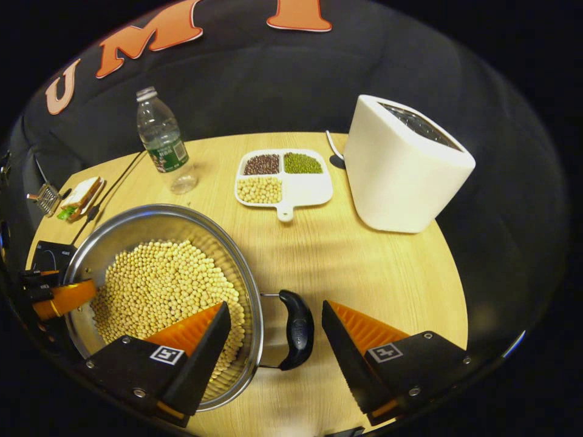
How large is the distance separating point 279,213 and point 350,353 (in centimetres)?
20.7

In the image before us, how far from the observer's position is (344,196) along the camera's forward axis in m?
0.306

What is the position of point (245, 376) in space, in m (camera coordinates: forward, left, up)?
(0.091, 0.027, -0.120)

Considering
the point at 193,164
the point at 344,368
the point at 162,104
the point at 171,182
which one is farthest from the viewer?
the point at 193,164

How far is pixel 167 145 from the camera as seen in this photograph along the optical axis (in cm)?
22.9

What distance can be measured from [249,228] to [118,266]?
198 mm

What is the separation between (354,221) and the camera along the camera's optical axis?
27.3 centimetres

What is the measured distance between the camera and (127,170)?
0.381 m

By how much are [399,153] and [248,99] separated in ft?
1.480

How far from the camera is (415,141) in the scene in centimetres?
14.7

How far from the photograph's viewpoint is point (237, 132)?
518 millimetres

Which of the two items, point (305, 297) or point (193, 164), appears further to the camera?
point (193, 164)

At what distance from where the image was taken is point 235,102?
0.441m

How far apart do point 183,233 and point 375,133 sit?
0.859 feet

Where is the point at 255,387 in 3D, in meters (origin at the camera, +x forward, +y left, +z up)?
(0.125, 0.028, -0.188)

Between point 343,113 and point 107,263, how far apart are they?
657 millimetres

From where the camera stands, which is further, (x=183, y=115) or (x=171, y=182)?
(x=183, y=115)

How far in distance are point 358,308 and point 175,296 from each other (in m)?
0.203

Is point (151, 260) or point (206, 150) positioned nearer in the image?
point (151, 260)

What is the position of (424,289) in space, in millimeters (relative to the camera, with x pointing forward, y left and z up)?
(198, -174, -94)

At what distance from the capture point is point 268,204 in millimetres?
273

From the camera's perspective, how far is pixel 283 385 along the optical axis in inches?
5.05

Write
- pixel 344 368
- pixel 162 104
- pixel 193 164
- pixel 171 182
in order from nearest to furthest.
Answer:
1. pixel 344 368
2. pixel 162 104
3. pixel 171 182
4. pixel 193 164
